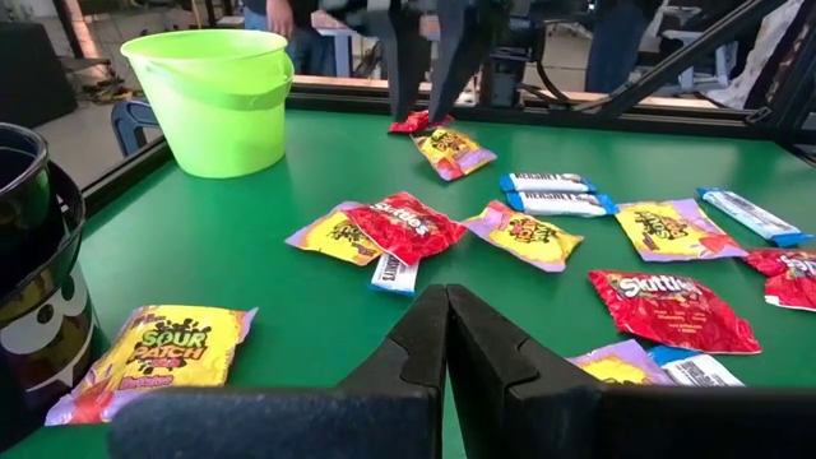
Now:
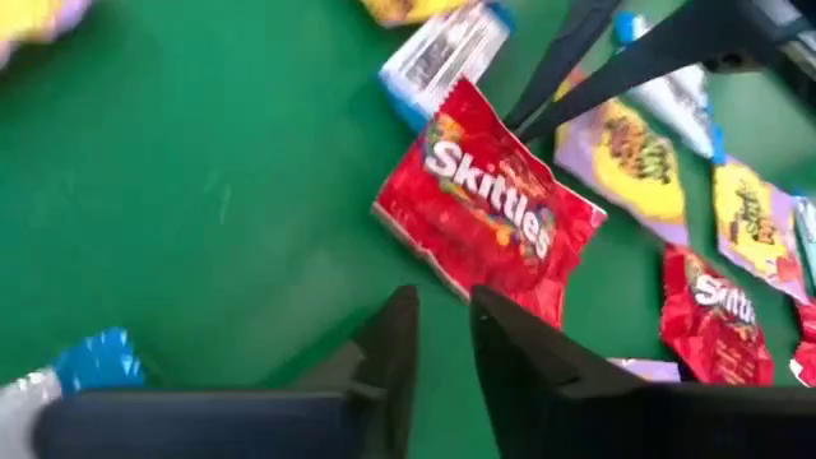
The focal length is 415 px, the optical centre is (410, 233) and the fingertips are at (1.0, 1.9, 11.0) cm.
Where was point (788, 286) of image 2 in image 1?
[724, 251]
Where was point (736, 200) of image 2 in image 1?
[638, 226]
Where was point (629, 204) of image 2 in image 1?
[534, 261]
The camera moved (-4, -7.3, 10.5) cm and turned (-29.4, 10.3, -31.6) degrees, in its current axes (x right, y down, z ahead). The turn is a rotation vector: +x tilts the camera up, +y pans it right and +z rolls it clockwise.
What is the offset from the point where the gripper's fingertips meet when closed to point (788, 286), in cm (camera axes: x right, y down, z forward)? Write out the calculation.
In image 1: (724, 251)
Lens distortion: small
Without the rotation = (724, 251) rotated by (29.4, -10.3, 31.6) degrees = (630, 182)
Shift in x = 630 - 788 = -158 px
Pixels from centre = 630 - 410 = 220 px
Depth = (focal length * move right - pixels from centre * move ahead) / shift = (415 * (-4) - 220 * 10.5) / (-158) = (-1660 - 2310) / (-158) = -3970 / (-158) = 25.1 cm
Right of the camera: about 23.2 cm
Down from the camera: about 3.3 cm
From the fingertips = (right, down, depth) - fingertips = (23.2, 3.3, 25.1) - (1.0, 1.9, 11.0) = (22.2, 1.4, 14.1) cm
Would the fingertips close on that exact spot? no
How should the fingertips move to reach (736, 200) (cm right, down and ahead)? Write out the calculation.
In image 1: (638, 226)
Lens distortion: small
Without the rotation = (638, 226) rotated by (29.4, -10.3, 31.6) degrees = (591, 121)
Shift in x = 591 - 736 = -145 px
Pixels from centre = 591 - 410 = 181 px
Depth = (focal length * move right - pixels from centre * move ahead) / shift = (415 * (-4) - 181 * 10.5) / (-145) = (-1660 - 1900.5) / (-145) = -3560.5 / (-145) = 24.6 cm
Right of the camera: about 19.6 cm
Down from the camera: about -1.9 cm
From the fingertips = (right, down, depth) - fingertips = (19.6, -1.9, 24.6) - (1.0, 1.9, 11.0) = (18.6, -3.8, 13.6) cm
Would the fingertips close on that exact spot? no
